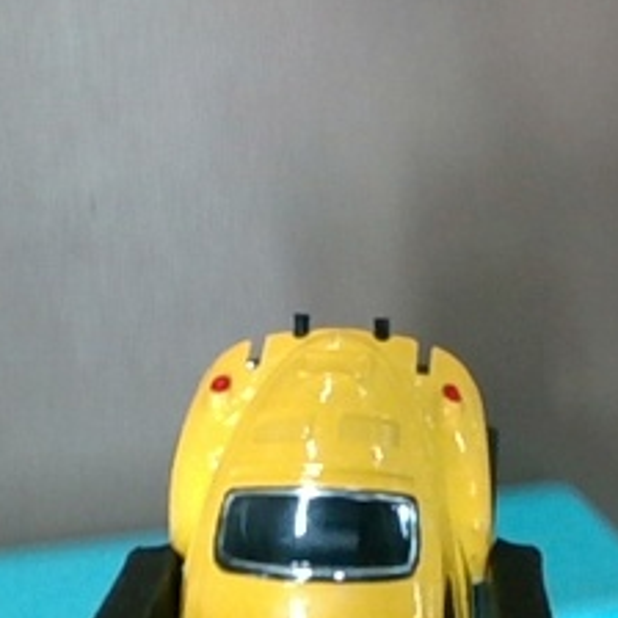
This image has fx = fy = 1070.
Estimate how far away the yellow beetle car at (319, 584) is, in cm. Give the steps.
Physical size: about 3.8 cm
Endpoints: (183, 584), (475, 584)
Size in the image = 475 - 183 = 292 px
Distance from the camera = focal length * physical size / size in the image = 1070 * 3.8 / 292 = 13.9 cm
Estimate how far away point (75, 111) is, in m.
0.298
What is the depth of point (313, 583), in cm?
13.1
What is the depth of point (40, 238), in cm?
30.0
